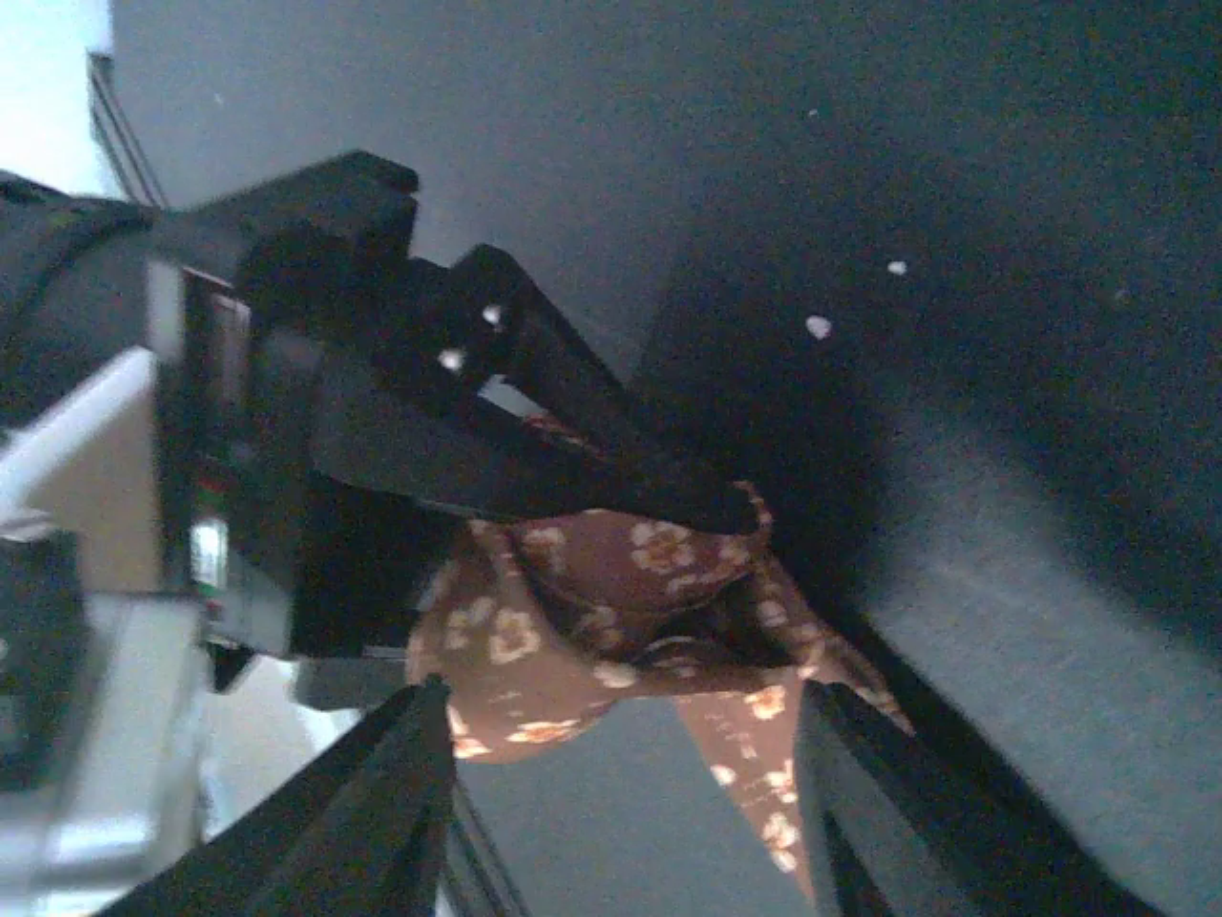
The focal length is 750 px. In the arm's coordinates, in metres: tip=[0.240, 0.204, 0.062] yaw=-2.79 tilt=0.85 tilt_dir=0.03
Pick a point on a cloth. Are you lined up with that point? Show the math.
Cloth: at (558, 619)
Spot straight below the gripper: (866, 597)
Offset right in the picture ≈ -0.026 m
Offset up in the picture ≈ 0.002 m
Picture right, in the arm's axes = (cos(yaw), sin(yaw)) = (cos(-2.79), sin(-2.79)) = (-0.939, -0.344)
Picture up, in the arm's axes = (-sin(yaw), cos(yaw)) = (0.344, -0.939)
Move = offset right × picture right + offset up × picture up = -0.026 × (-0.939, -0.344) + 0.002 × (0.344, -0.939) = (0.025, 0.007) m
Goal = tip + move = (0.240, 0.204) + (0.025, 0.007) = (0.265, 0.211) m
Distance to move = √(0.025² + 0.007²) = 0.026 m
Lined up (within 0.02 m)? 0.026 ≥ 0.02, so no
